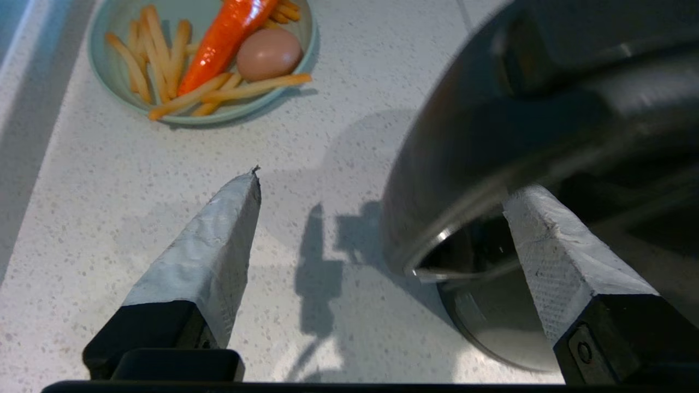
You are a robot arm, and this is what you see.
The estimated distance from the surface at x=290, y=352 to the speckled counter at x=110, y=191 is 192 millimeters.
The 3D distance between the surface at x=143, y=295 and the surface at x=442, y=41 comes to 377 millimeters.
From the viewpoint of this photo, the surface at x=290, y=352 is 247 millimeters away.
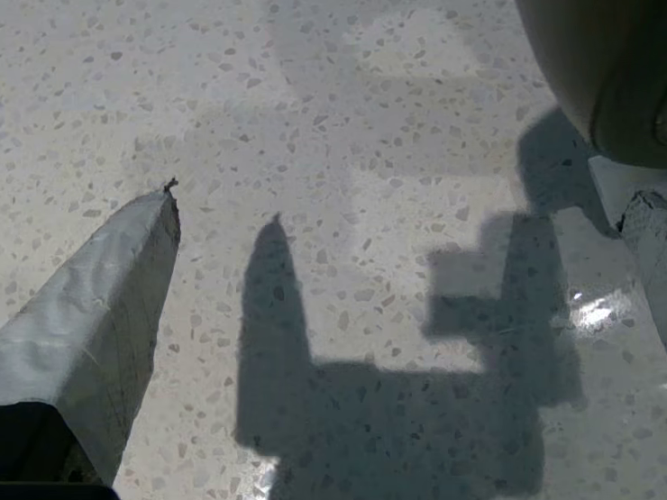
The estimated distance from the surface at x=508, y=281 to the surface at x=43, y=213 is 148 millimeters.
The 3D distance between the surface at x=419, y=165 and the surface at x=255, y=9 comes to 81 millimeters.
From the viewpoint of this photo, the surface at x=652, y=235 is 109 millimeters away.
